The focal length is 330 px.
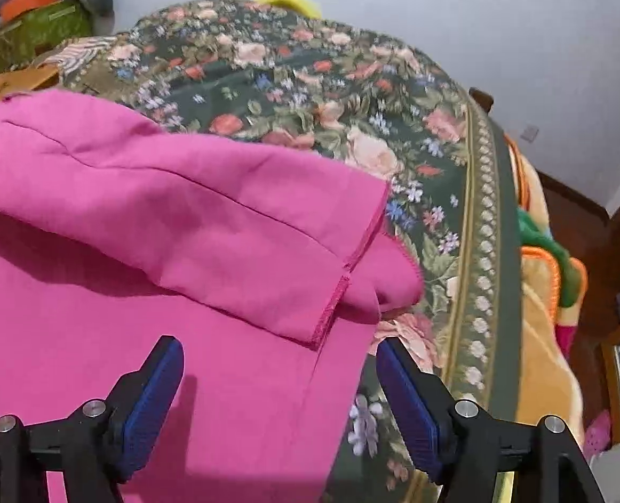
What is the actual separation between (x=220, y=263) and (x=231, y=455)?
0.089 metres

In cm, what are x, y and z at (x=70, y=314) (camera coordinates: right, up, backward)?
(-12.1, -3.2, -13.3)

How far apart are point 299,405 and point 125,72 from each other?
1.936 ft

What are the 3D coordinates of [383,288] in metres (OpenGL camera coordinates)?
(0.039, -0.019, -0.172)

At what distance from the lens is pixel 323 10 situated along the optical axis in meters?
1.134

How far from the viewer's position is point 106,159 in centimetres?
14.3

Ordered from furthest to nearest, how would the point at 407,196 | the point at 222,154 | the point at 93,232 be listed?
1. the point at 407,196
2. the point at 222,154
3. the point at 93,232

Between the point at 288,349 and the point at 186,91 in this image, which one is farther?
the point at 186,91

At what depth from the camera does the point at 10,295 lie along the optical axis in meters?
0.125

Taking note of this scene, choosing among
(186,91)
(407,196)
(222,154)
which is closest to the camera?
(222,154)

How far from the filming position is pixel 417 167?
0.287m

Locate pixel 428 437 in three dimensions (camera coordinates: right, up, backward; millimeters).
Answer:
(31, -46, -70)

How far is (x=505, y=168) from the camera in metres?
0.322

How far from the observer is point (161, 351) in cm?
9.7

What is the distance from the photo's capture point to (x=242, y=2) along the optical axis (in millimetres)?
570

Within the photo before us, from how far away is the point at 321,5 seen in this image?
111.7cm

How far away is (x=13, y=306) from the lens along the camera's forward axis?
122mm

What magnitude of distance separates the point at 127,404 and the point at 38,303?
114 millimetres

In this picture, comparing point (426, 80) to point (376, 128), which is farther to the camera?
point (426, 80)

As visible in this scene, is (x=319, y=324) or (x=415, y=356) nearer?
(x=319, y=324)

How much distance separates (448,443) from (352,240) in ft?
0.393

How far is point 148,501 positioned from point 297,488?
0.063 m

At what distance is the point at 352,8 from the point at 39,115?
139.9cm
